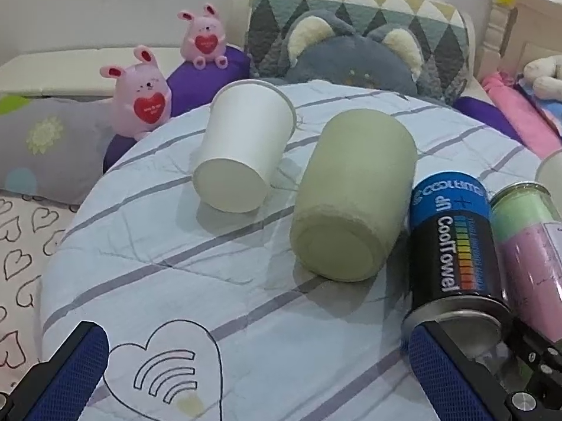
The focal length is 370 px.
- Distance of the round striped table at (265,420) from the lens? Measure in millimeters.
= 156
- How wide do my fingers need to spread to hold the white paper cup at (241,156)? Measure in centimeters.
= 5.6
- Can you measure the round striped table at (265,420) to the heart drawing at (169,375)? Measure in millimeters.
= 53
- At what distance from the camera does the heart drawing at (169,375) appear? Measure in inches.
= 6.7
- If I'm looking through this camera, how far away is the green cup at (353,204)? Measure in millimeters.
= 189
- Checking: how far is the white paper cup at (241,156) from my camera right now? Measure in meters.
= 0.230
